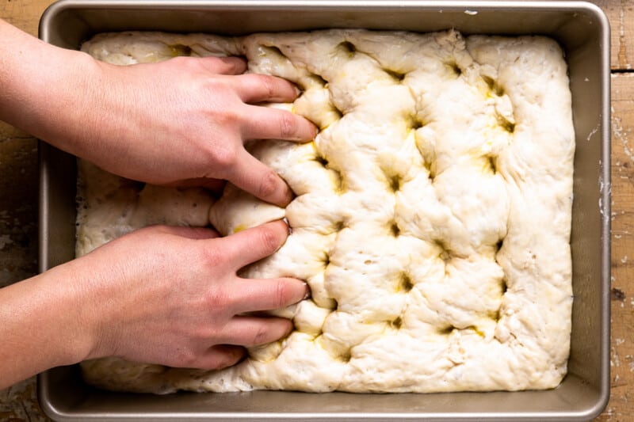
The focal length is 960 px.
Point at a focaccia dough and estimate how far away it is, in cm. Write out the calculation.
Pixel: (387, 211)
Edge pixels: (82, 215), (569, 211)
Size in the image = sqrt((569 - 82)**2 + (215 - 211)**2) = 487 px
Physical size ~ 31.0 cm
Depth = focal length * physical size / size in the image = 960 * 31.0 / 487 = 61.1 cm
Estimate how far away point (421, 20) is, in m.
0.602
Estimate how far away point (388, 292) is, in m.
0.612
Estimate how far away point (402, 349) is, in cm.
61.1
